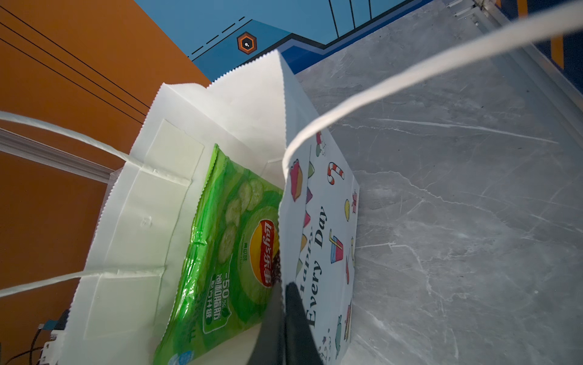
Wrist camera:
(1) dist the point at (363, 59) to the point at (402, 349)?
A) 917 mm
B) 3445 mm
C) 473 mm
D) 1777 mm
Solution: C) 473 mm
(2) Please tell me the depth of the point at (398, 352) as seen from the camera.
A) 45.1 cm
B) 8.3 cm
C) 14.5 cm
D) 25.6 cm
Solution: D) 25.6 cm
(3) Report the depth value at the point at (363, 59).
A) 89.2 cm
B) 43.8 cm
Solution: B) 43.8 cm
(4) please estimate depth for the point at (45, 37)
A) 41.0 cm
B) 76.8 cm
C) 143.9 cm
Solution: A) 41.0 cm
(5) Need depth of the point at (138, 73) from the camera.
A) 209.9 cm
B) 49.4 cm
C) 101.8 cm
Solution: B) 49.4 cm
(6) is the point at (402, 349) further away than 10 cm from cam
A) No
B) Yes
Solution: B) Yes
